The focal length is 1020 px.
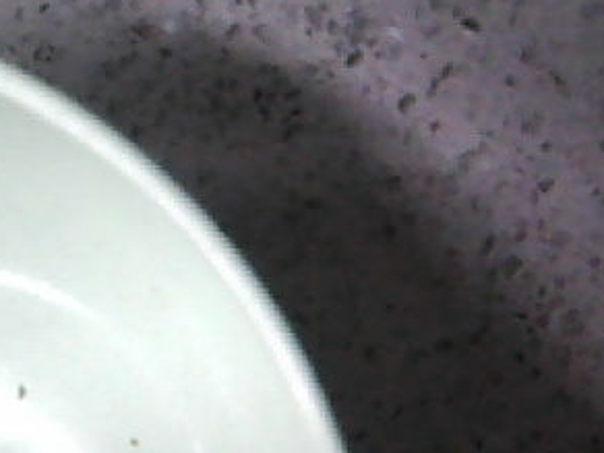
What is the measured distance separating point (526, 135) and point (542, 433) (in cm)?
4.4

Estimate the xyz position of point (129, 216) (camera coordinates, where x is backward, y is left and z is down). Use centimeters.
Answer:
(-12.8, 2.1, -0.1)

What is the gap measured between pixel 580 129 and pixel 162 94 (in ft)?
0.210

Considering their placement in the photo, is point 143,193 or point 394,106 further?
point 394,106

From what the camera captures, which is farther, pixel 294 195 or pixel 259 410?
pixel 294 195

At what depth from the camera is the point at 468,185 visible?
0.495 ft

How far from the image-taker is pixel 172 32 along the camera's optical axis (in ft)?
0.529

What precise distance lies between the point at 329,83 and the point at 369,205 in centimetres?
1.9

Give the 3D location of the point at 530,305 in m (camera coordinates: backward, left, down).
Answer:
(-0.148, -0.034, 0.012)

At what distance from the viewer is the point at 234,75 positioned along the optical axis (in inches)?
6.27

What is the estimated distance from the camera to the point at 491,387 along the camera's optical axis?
0.489 feet

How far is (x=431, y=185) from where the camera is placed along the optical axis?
0.499 feet

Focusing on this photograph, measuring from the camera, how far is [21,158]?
12.8cm

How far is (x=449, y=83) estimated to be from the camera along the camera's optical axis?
0.499ft

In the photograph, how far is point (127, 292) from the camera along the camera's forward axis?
0.138 meters

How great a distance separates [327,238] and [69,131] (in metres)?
0.052

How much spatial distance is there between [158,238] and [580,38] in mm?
68

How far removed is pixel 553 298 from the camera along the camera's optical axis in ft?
0.485

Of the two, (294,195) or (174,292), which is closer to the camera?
(174,292)

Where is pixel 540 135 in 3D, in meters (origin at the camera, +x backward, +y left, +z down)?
(-0.149, -0.035, -0.013)

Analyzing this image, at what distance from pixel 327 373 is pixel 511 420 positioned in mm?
29
